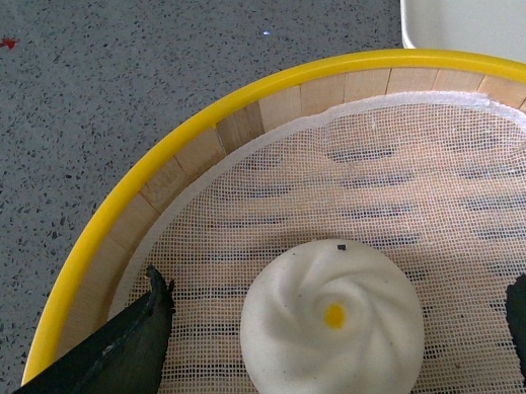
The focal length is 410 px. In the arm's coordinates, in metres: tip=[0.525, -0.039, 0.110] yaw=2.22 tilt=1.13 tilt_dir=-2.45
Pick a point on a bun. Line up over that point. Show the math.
Bun: at (332, 334)
Going straight down, the gripper lands at: (332, 310)
Offset right in the picture ≈ 0.000 m
Offset up in the picture ≈ -0.006 m
Picture right, in the arm's axes = (cos(yaw), sin(yaw)) = (cos(2.22), sin(2.22)) = (-0.605, 0.797)
Picture up, in the arm's axes = (-sin(yaw), cos(yaw)) = (-0.797, -0.605)
Move = offset right · picture right + offset up · picture up = 0.000 · (-0.605, 0.797) + (-0.006) · (-0.797, -0.605) = (0.005, 0.004) m
Target = tip + move = (0.525, -0.039) + (0.005, 0.004) = (0.530, -0.035) m
Distance to move = √(0.005² + 0.004²) = 0.006 m
Lined up already (within 0.02 m)? 0.006 < 0.02, so yes
